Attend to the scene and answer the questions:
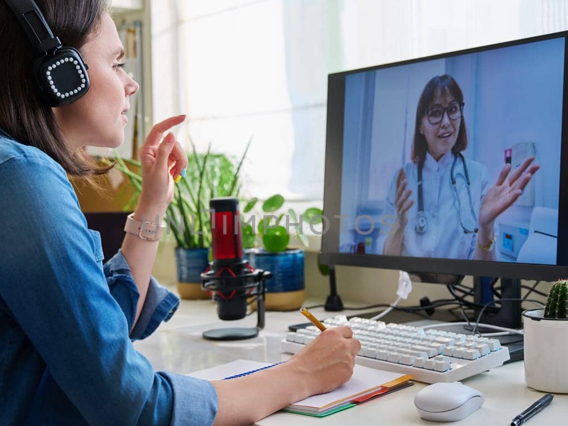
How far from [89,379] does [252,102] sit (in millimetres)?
1583

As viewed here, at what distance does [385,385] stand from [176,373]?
0.32 meters

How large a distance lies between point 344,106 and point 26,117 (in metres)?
0.67

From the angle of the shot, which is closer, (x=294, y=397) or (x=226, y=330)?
(x=294, y=397)

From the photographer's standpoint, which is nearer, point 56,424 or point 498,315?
point 56,424

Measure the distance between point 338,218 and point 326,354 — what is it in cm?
50

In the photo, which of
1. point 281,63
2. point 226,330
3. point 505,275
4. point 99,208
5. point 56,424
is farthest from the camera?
point 99,208

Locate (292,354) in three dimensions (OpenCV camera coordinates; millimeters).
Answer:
(13, 229, 1155)

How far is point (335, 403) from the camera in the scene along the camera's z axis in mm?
849

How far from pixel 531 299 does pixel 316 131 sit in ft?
2.75

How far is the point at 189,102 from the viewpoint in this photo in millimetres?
2437

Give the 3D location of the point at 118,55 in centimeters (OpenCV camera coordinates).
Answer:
(-23, -22, 100)

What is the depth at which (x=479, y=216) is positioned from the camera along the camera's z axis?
115 cm

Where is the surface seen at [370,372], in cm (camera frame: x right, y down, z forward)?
(12, 22, 98)

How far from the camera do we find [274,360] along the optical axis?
1.12 metres

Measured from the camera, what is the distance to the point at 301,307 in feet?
5.38

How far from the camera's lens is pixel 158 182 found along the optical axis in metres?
1.23

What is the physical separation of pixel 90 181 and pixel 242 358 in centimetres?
43

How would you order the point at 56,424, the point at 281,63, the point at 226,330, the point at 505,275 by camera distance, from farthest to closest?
the point at 281,63, the point at 226,330, the point at 505,275, the point at 56,424

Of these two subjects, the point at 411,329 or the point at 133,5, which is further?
the point at 133,5

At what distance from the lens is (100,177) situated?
2353 mm

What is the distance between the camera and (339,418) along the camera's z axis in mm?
821

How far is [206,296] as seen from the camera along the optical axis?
1843mm
